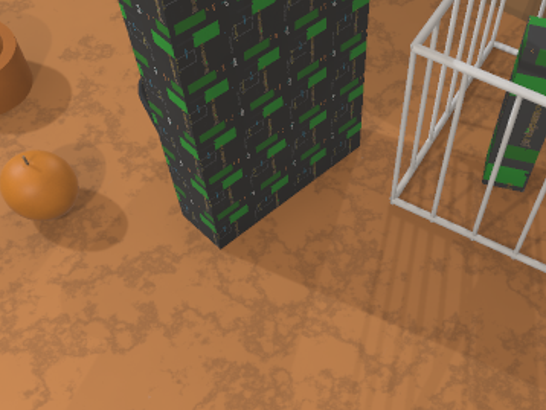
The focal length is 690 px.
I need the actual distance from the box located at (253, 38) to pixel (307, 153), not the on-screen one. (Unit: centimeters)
17.2 centimetres or so.

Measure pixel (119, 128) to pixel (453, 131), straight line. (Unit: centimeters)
About 37.1 centimetres.

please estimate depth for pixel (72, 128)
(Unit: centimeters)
I'd estimate 78.8 centimetres.

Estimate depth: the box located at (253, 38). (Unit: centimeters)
The camera is 53.9 centimetres from the box located at (253, 38).

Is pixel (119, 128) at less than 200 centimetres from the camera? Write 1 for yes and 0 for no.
1

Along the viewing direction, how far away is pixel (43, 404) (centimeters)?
Around 60.2 centimetres.

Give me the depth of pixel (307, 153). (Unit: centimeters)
Pixel (307, 153) sits about 68.9 centimetres away.

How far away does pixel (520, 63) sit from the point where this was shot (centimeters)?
It's roughly 58.5 centimetres from the lens.

